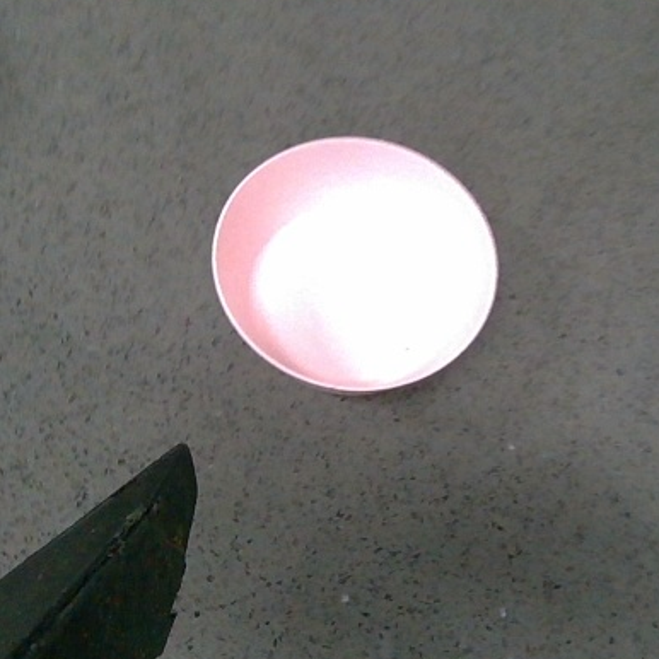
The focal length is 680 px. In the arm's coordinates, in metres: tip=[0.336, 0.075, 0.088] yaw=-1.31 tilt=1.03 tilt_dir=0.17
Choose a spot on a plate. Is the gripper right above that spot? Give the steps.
Plate: pixel (355, 251)
Spot straight below the gripper: (350, 599)
Offset right in the picture ≈ -0.006 m
Offset up in the picture ≈ 0.159 m
Picture right, in the arm's axes = (cos(yaw), sin(yaw)) = (cos(-1.31), sin(-1.31)) = (0.258, -0.966)
Picture up, in the arm's axes = (-sin(yaw), cos(yaw)) = (0.966, 0.258)
Move = offset right * picture right + offset up * picture up = -0.006 * (0.258, -0.966) + 0.159 * (0.966, 0.258) = (0.152, 0.047) m
Goal = tip + move = (0.336, 0.075) + (0.152, 0.047) = (0.488, 0.122) m
Distance to move = sqrt(0.152^2 + 0.047^2) = 0.159 m
Lined up (within 0.02 m)? 0.159 >= 0.02, so no
